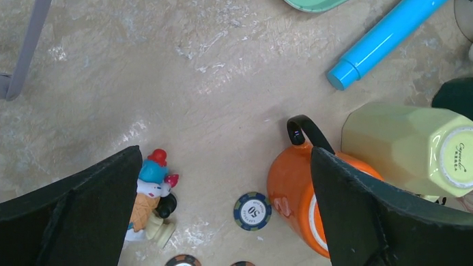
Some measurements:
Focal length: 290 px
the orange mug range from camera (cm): 25.6
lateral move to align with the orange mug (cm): right: 5.1
